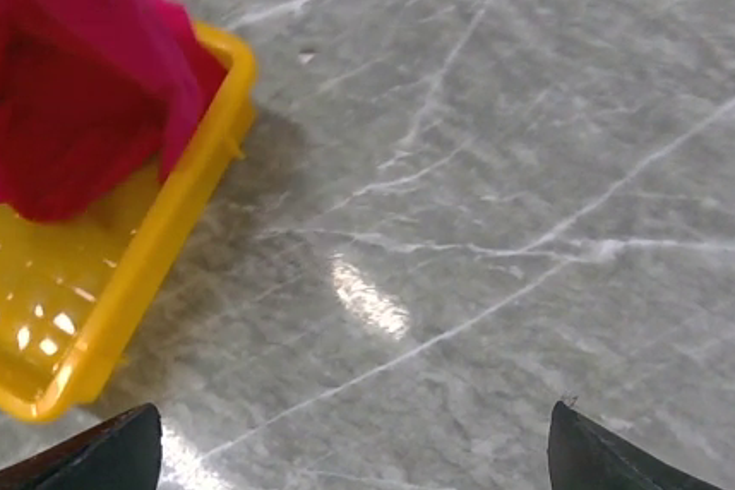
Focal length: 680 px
The approach depth from the fingertips to the yellow tray at (x=24, y=309) is about 21.5cm.
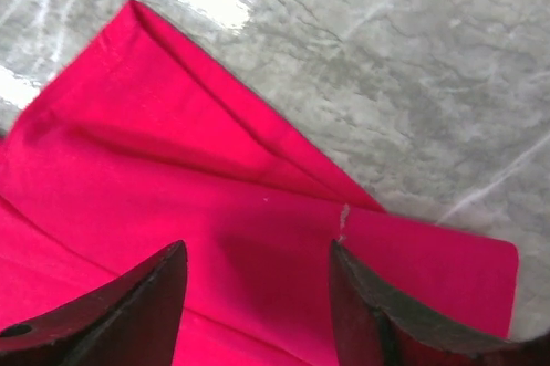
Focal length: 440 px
The approach depth from the fingertips to the cloth at (x=145, y=149) is about 4.4cm.
